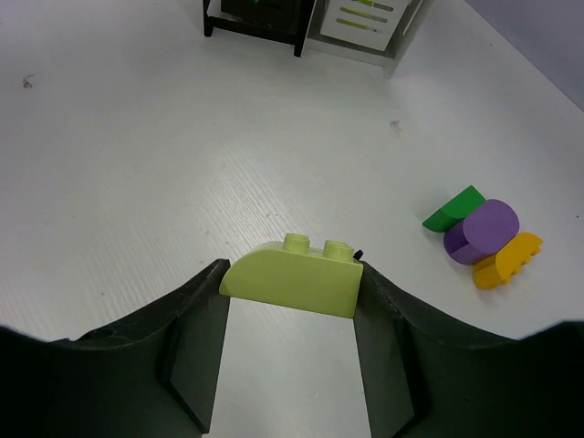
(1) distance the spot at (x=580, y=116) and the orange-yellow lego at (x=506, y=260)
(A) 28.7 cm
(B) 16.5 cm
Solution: (A)
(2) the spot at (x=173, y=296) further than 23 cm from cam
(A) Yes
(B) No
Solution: (B)
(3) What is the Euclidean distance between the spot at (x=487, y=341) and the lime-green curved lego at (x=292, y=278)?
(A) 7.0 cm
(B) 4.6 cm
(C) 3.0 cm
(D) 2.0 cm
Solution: (A)
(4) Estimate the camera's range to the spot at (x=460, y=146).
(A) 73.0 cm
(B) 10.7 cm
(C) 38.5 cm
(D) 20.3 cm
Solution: (C)
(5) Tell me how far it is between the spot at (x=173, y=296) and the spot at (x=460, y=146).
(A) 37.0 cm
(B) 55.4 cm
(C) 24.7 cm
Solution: (A)
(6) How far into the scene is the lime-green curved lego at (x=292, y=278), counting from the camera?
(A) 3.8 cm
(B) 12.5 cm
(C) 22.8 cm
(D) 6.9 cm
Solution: (B)
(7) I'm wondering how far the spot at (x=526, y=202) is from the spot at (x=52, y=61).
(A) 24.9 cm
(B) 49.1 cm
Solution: (B)
